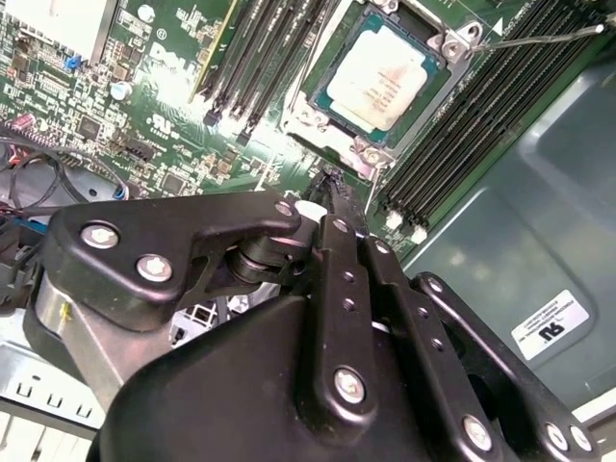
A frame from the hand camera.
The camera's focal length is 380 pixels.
The estimated distance from the thin socket lever at (541, 40) to the cpu at (381, 76) is 7.5 cm.
The distance from the camera to the thin socket lever at (541, 40) is 15.3 cm.
Weighing the surface at (522, 299) against the cpu at (381, 76) for camera distance, the nearer is the surface at (522, 299).
Measured in 3D, the distance from the surface at (511, 48) to the surface at (462, 27) is 2.9 cm.
